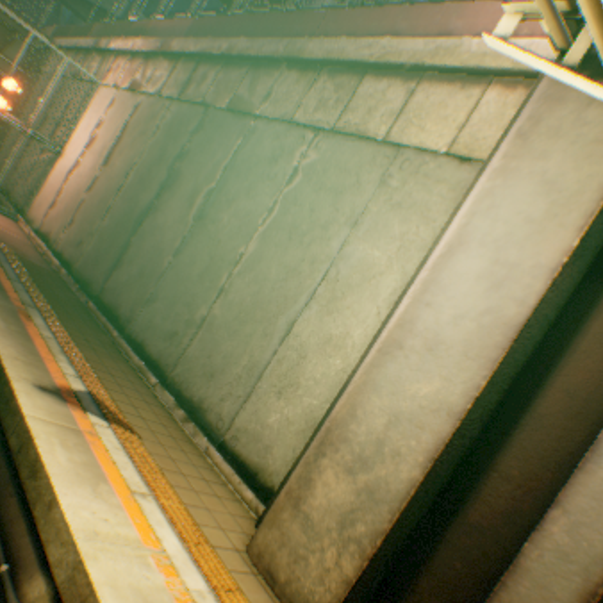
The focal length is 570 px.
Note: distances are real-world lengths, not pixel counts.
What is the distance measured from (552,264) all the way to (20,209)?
1865 centimetres

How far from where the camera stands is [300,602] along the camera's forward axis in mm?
4753

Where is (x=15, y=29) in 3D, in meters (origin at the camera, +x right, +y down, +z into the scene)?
(-11.43, -10.67, 25.00)

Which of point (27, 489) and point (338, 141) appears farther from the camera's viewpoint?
point (338, 141)

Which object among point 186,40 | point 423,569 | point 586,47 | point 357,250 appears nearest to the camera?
point 423,569

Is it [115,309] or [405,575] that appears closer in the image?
[405,575]

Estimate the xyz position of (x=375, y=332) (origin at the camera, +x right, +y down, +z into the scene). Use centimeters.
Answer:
(88, 40, 669)

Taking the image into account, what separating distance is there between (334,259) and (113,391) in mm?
3552

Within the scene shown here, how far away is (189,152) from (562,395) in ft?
31.8

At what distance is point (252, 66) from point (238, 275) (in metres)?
4.89

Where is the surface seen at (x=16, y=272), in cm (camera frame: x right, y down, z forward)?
(-556, -49, 1157)

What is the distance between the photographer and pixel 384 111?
8.33m

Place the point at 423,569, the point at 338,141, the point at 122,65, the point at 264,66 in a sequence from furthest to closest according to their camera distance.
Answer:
the point at 122,65 > the point at 264,66 > the point at 338,141 > the point at 423,569

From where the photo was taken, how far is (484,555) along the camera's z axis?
4240mm

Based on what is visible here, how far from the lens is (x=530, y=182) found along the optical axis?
5106 mm

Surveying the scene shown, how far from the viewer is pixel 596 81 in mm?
5114

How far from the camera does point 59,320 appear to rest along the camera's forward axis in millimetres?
9845

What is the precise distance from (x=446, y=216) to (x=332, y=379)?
2312 mm

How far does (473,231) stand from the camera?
5.29 metres

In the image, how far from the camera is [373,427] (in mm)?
5065

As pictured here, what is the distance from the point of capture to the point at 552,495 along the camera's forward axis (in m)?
4.12

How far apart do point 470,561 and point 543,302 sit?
216cm

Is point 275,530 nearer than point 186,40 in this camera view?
Yes
